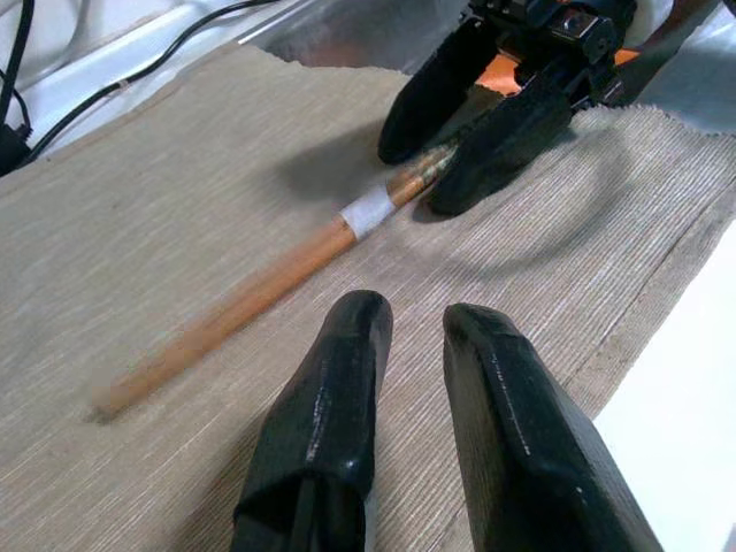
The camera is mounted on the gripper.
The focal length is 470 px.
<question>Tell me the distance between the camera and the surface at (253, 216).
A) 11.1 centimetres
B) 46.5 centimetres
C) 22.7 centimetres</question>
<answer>C)</answer>
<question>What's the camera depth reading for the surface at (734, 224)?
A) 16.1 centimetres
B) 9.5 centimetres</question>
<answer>A)</answer>
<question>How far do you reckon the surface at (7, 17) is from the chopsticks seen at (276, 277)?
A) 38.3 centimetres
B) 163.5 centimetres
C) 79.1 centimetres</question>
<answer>A)</answer>
